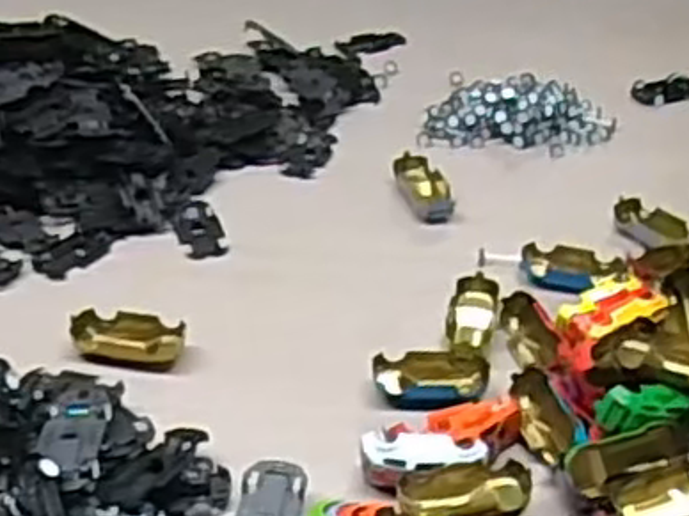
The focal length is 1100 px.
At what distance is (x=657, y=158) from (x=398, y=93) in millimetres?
214

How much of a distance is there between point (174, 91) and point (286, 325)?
299 millimetres

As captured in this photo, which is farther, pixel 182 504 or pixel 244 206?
pixel 244 206

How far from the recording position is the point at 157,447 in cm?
55.5

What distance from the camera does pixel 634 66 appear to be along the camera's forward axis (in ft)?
3.114

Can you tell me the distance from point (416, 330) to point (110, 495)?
0.698 ft

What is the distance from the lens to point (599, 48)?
3.176ft

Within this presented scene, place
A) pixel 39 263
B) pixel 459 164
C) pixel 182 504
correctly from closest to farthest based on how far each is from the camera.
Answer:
1. pixel 182 504
2. pixel 39 263
3. pixel 459 164

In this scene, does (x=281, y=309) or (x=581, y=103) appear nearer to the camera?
(x=281, y=309)

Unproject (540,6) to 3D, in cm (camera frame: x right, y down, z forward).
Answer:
(18.3, -23.5, 103.1)

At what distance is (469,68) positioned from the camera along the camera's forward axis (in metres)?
0.941

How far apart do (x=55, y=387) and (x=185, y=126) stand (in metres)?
0.283

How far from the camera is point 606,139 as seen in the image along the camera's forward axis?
0.855m

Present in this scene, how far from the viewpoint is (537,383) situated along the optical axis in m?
0.595

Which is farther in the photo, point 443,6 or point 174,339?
point 443,6

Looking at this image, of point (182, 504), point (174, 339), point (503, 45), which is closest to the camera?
point (182, 504)

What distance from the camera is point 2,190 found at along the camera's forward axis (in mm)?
738

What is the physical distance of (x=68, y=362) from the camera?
61.5 centimetres

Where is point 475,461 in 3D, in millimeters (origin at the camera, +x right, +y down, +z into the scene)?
(65, 101, 543)

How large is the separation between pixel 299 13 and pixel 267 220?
13.57 inches

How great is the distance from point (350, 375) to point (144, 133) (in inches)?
10.11

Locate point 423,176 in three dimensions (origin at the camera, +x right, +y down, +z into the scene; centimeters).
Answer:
(5.5, -5.7, 77.5)

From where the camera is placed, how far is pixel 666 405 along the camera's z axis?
561 mm
